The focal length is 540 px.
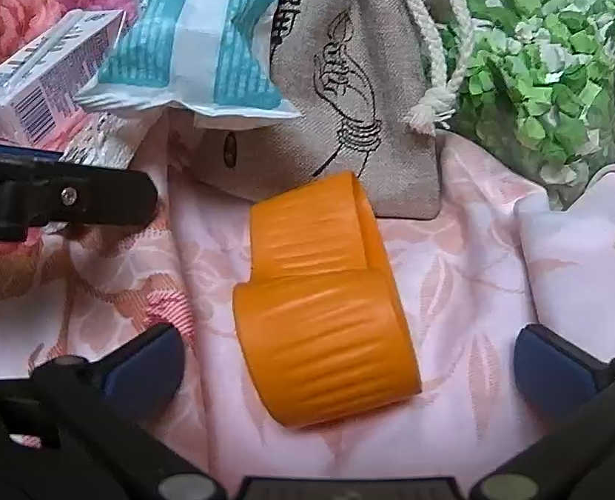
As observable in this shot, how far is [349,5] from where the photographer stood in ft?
0.663

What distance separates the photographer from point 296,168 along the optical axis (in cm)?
21.1

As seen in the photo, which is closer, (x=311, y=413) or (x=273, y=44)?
(x=311, y=413)

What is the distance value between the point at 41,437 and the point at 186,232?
142 mm

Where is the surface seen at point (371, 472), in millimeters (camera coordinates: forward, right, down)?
(147, 17, 64)

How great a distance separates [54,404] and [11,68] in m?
0.274

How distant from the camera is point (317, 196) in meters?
0.196

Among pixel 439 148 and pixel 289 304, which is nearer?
pixel 289 304

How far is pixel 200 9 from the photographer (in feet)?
0.535

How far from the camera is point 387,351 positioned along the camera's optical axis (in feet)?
0.470

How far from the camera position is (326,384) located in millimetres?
146

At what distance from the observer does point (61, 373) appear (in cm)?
8.6

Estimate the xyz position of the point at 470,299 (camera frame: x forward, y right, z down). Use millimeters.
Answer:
(175, 53, 17)

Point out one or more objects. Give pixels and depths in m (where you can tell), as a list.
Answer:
- blue-and-white soft packet (193, 52): 0.161 m
- grey drawstring pouch (357, 52): 0.209 m
- orange curled band (323, 312)

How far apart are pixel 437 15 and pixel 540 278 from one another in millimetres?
119

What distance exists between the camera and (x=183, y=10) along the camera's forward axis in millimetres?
161

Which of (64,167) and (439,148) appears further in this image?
(439,148)

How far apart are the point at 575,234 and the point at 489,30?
0.355 feet
